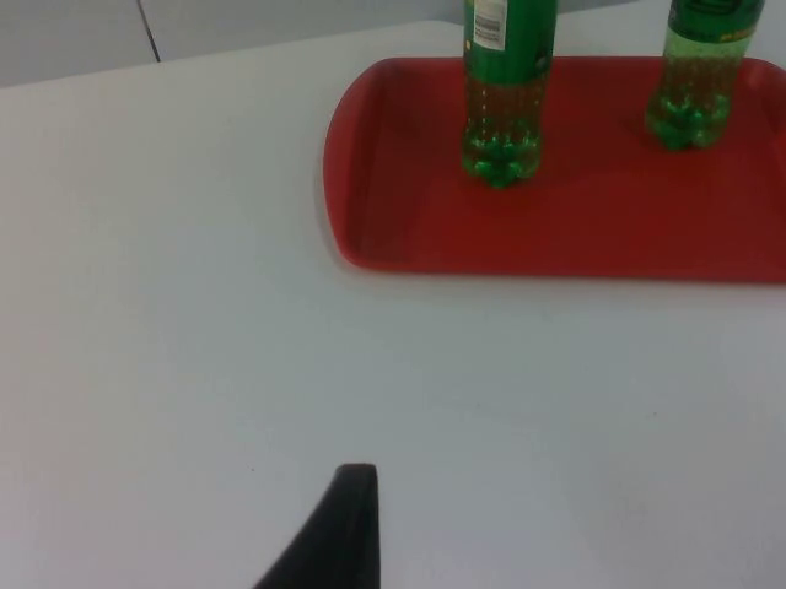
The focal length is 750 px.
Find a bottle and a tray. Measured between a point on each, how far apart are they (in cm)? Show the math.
Bottle: at (509, 33), depth ≈ 47.7 cm
Tray: at (615, 207), depth ≈ 55.8 cm
Gap across the image ≈ 13.4 cm
Depth gap = 55.8 - 47.7 = 8.1 cm
Distance = sqrt(gap across the image^2 + depth gap^2) = sqrt(13.4^2 + 8.1^2) = 15.7 cm
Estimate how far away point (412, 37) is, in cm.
72.6
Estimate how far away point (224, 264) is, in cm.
54.3
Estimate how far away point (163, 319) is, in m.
0.512
